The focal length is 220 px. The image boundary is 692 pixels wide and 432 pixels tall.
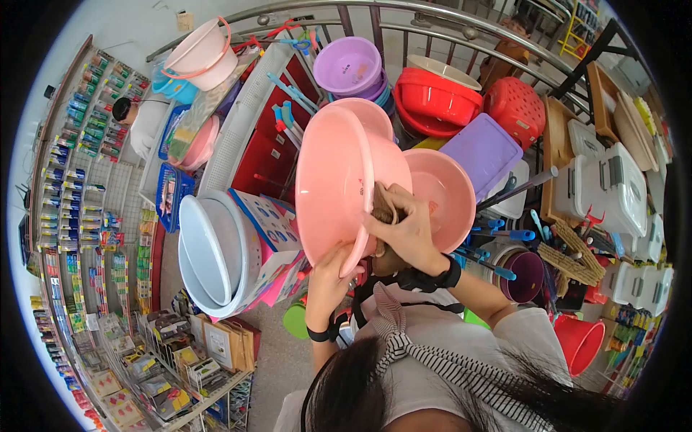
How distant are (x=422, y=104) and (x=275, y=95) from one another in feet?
2.444

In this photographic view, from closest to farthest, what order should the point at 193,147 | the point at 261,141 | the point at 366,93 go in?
1. the point at 193,147
2. the point at 366,93
3. the point at 261,141

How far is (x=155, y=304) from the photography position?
5.408ft

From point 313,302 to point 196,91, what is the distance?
3.911ft

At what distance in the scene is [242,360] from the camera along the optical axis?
1.232m

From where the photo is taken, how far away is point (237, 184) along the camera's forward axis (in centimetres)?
100.7

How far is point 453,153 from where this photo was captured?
0.782m

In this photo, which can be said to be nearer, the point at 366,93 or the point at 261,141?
the point at 366,93

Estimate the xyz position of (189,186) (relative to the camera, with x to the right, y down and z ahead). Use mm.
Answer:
(-613, -104, 716)

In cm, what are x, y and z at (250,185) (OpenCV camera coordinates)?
(-50.6, -15.2, 112.0)

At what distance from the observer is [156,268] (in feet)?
5.452

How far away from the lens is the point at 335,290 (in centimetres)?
35.2

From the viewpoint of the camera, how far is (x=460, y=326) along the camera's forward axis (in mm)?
258

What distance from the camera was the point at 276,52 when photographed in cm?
86.7

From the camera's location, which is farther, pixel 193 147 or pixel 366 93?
pixel 366 93

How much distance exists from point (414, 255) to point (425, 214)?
2.21 inches

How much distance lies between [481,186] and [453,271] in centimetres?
61.6

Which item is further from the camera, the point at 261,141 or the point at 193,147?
the point at 261,141

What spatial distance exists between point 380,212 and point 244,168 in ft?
3.114

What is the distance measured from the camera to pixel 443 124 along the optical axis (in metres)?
0.844

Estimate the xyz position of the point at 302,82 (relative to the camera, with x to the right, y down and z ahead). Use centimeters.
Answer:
(-25.2, -80.2, 116.8)

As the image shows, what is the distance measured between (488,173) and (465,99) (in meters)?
0.308

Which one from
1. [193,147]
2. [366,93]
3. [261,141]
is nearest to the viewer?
[193,147]
